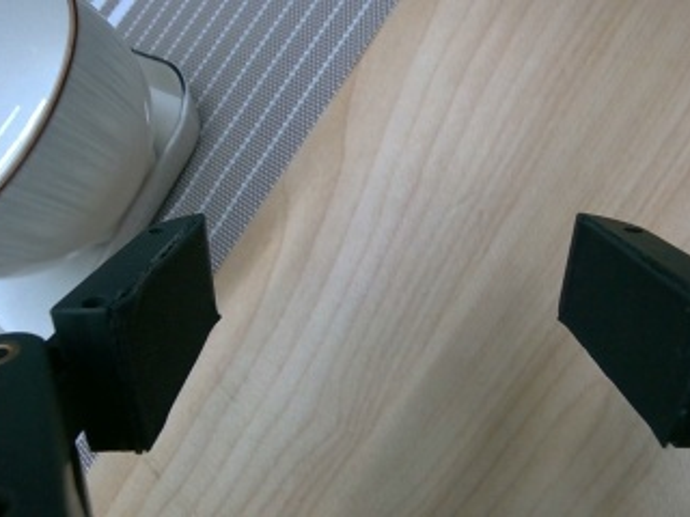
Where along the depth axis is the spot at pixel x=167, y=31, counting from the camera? 24.3 cm.
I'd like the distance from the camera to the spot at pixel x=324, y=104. 19.0 cm.
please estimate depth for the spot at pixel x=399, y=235 16.3 cm.
